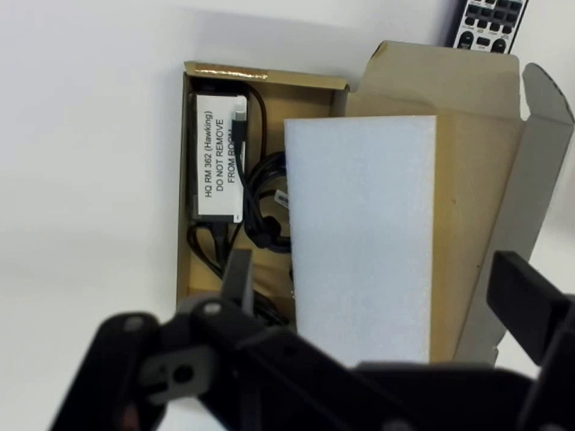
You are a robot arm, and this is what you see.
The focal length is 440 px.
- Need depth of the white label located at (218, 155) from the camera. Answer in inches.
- 15.1 in, roughly.
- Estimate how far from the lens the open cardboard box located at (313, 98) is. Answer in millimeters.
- 388 mm.
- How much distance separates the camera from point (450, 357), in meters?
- 0.363 m from the camera.
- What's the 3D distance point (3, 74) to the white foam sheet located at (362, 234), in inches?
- Best guess: 12.9 in.
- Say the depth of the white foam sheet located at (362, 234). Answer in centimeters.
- Estimated at 36.1 cm.
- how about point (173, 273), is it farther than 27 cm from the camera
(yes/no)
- yes
